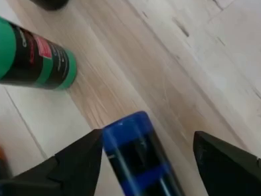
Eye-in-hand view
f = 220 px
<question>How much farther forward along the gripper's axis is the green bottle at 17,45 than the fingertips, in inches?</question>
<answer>about 0.4 in</answer>
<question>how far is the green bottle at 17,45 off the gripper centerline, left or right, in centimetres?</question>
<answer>left 6.5 cm</answer>
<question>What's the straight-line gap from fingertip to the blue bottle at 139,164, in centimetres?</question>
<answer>about 2.0 cm</answer>
